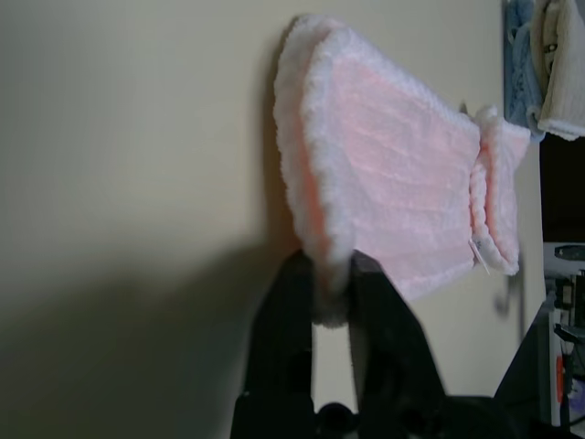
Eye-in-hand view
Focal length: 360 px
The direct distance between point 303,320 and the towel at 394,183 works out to 10 centimetres.
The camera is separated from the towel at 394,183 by 16 centimetres.
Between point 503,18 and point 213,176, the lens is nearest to point 213,176.
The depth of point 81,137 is 8 centimetres.
